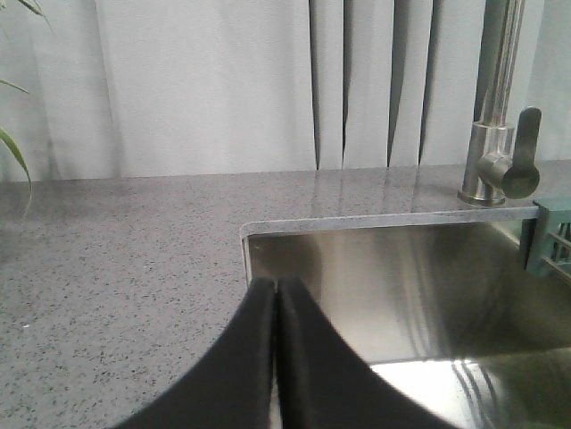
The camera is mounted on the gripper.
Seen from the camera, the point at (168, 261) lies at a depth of 0.413 metres.
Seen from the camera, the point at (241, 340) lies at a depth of 0.083 metres.
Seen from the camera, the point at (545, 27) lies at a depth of 0.630 metres.
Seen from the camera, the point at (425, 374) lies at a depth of 0.540 metres.
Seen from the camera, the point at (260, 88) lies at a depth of 0.623 metres.
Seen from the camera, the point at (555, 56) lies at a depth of 0.649 metres.
